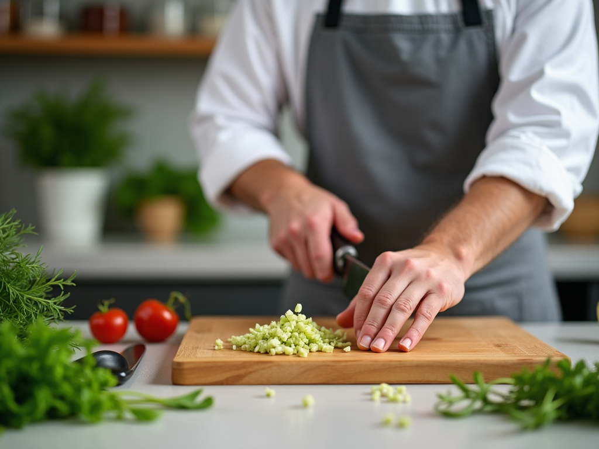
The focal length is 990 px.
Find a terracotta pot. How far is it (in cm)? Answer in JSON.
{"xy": [161, 218], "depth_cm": 199.2}
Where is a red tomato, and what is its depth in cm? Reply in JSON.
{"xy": [158, 317], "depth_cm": 106.0}
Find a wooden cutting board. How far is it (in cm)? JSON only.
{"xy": [355, 364], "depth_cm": 88.5}
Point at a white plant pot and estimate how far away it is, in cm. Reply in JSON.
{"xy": [72, 204], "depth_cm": 196.8}
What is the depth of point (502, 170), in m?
1.07
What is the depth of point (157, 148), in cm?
222.5
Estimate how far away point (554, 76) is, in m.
1.13
